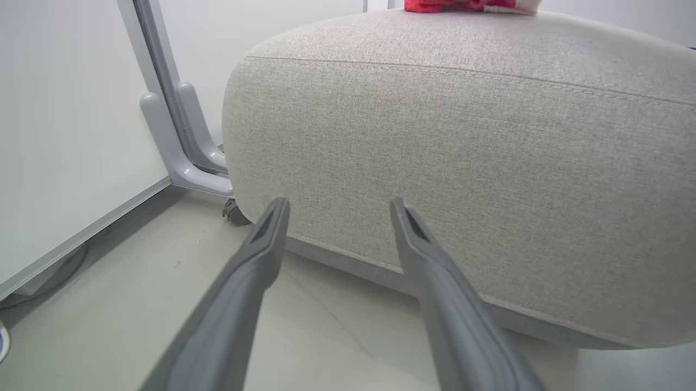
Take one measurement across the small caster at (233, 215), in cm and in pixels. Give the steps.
Real size: about 5.7 cm
Edges: (225, 203), (241, 226)
Size in the image = sqrt((241 - 225)^2 + (226 - 203)^2) = 28 px
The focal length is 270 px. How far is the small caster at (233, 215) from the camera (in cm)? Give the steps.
Depth = focal length * real size / size in the image = 270 * 5.7 / 28 = 55.0 cm
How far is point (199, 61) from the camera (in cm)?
56.3
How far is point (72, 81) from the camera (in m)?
0.365
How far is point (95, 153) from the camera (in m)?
0.416
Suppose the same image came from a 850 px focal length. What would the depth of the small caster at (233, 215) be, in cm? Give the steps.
Depth = focal length * real size / size in the image = 850 * 5.7 / 28 = 173.0 cm
